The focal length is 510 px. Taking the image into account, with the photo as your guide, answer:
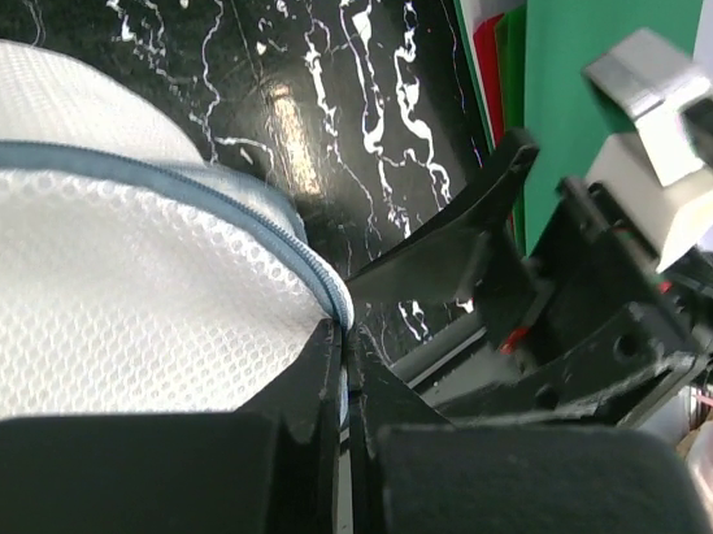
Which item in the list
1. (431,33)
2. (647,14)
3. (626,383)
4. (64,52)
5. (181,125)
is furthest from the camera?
(647,14)

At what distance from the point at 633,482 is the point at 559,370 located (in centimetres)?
15.2

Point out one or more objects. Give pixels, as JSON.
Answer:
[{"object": "mesh", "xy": [92, 274]}]

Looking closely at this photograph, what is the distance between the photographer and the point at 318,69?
33.0 cm

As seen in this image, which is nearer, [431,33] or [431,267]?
[431,267]

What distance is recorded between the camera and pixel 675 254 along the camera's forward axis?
0.185 metres

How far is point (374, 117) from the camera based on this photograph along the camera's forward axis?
36.2 cm

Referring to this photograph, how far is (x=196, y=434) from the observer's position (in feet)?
0.108

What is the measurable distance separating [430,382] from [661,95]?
332 millimetres

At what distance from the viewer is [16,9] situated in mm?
232

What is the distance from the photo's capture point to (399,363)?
0.423 meters

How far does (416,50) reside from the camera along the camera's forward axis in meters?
0.374

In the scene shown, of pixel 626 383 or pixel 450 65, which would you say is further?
pixel 450 65

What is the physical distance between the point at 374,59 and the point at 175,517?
362mm

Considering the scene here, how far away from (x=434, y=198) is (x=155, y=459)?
0.393 meters

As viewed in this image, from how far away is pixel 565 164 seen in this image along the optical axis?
460 millimetres

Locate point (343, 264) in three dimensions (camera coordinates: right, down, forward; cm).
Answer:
(-1.0, -0.2, 37.0)

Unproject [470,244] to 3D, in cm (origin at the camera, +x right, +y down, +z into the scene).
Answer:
(5.8, -1.1, 25.8)
